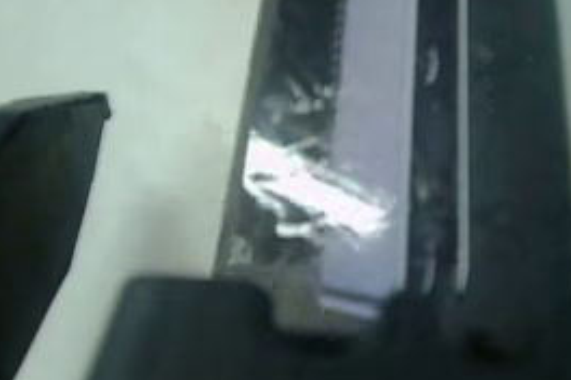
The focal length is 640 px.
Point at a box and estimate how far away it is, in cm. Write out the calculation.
Pixel: (401, 167)
Opposite edges: (245, 98), (561, 91)
Apparent span = sqrt((561 - 245)**2 + (98 - 91)**2) = 316 px
Actual span ~ 5.2 cm
Distance = focal length * actual span / apparent span = 640 * 5.2 / 316 = 10.5 cm
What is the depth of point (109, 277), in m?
0.12
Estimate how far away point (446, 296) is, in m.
0.09
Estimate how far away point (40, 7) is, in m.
0.16
